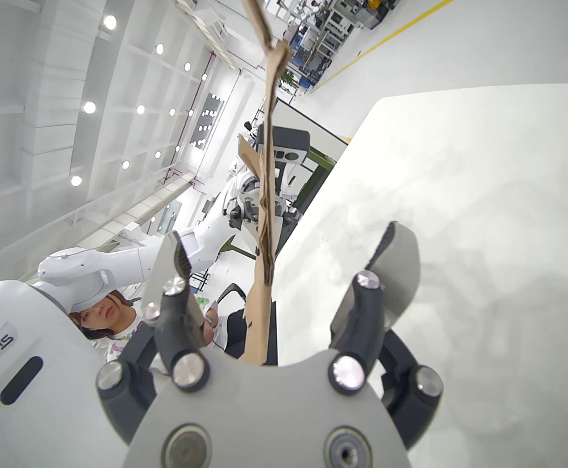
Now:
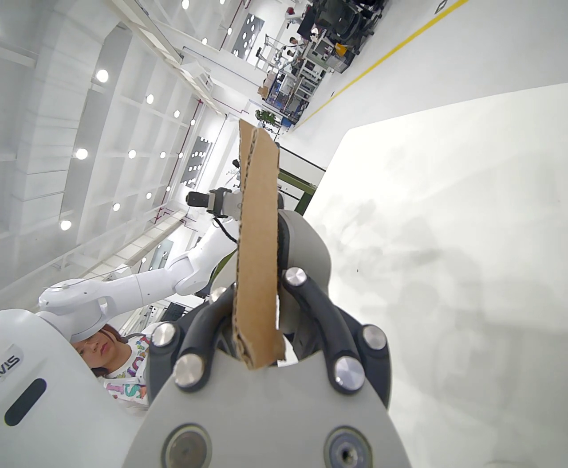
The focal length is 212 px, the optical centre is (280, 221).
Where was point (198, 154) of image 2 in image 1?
[208, 113]
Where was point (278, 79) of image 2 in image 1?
[299, 31]
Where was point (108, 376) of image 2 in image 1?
[113, 337]
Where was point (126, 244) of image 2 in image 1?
[136, 203]
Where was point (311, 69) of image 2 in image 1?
[338, 22]
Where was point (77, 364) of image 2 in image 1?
[75, 339]
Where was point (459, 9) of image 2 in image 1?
out of view
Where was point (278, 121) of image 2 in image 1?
[296, 81]
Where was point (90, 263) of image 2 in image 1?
[101, 220]
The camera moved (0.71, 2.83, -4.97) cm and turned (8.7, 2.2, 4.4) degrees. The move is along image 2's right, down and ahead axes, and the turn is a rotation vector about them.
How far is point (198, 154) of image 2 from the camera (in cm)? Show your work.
Match in image 1: (208, 113)
Lens distortion: small
With the camera's turn undone = (208, 113) rotated by (-8.7, -2.2, -4.4) degrees = (197, 155)
Shift in x = 197 - 198 = -1 px, too small to triangulate
Estimated depth ~ 626.0 cm
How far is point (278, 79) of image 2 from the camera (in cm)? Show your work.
Match in image 1: (299, 31)
Lens distortion: too large to triangulate
Estimated depth ~ 426.2 cm
